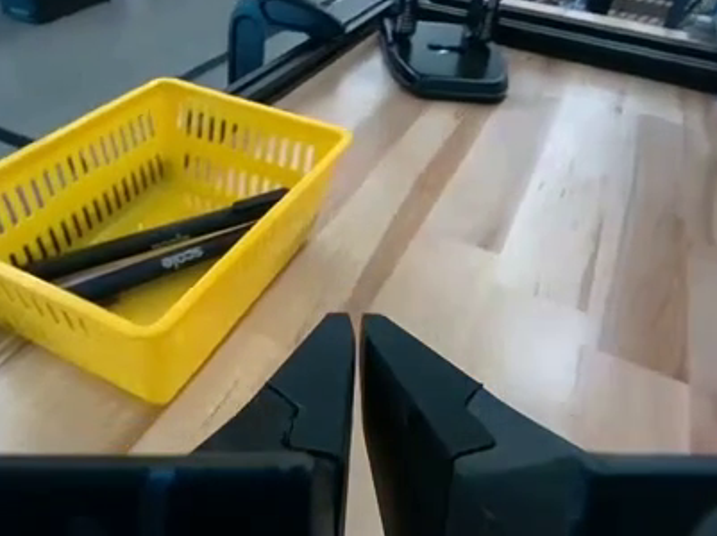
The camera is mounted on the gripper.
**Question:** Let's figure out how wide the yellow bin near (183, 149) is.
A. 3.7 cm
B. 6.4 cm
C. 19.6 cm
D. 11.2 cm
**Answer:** D.

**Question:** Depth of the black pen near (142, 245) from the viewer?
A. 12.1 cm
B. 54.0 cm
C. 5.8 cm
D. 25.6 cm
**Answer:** D.

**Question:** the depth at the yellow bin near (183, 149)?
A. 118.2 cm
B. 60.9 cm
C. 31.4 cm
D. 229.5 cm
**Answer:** C.

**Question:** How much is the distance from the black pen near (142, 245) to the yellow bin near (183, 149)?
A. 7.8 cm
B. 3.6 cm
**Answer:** A.

